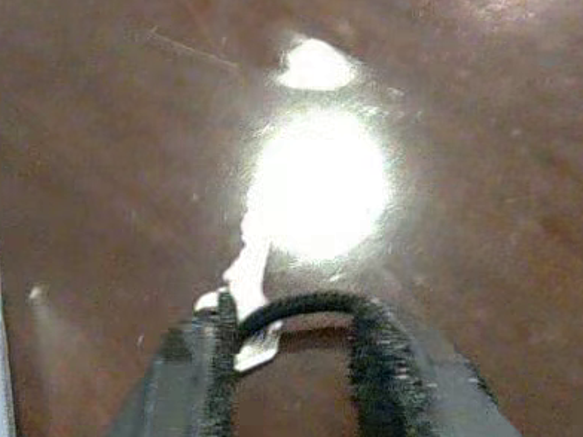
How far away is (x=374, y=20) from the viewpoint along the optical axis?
6.52 inches

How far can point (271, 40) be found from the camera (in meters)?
0.167

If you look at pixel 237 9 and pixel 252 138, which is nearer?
pixel 252 138

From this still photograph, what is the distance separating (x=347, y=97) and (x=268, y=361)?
0.245ft

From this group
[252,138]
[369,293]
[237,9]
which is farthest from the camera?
[237,9]

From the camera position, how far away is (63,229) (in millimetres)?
142

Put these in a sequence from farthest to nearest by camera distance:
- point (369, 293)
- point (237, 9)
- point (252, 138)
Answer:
point (237, 9) → point (252, 138) → point (369, 293)

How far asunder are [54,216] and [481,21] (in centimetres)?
11.9

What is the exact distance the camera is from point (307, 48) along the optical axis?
0.534ft

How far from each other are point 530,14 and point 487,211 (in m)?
0.056

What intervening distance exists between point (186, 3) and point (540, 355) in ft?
0.444

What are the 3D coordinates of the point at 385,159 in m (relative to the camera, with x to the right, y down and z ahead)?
(0.023, -0.014, 0.152)

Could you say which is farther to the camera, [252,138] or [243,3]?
[243,3]

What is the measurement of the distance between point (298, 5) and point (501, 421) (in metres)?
0.131

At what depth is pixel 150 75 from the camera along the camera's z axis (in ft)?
0.551

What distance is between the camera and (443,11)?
164 mm

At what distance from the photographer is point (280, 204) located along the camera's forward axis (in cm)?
14.2

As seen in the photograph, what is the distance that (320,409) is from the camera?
0.122 metres

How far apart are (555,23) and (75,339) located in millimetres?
139

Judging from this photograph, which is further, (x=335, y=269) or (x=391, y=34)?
(x=391, y=34)

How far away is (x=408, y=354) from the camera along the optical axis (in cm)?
8.8

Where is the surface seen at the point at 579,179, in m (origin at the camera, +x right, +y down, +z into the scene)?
(0.068, -0.009, 0.149)

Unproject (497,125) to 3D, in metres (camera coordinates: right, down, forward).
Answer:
(0.051, -0.023, 0.156)
